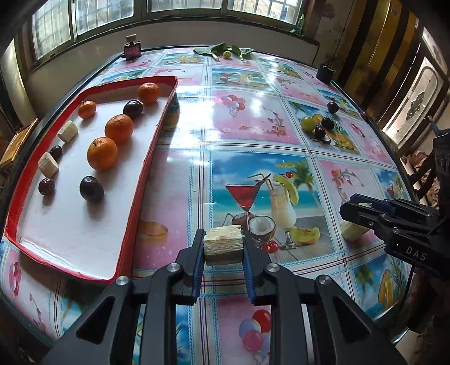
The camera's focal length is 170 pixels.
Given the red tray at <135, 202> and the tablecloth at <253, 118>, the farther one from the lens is the tablecloth.
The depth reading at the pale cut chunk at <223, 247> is 103 mm.
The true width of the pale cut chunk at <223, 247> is 24 mm.
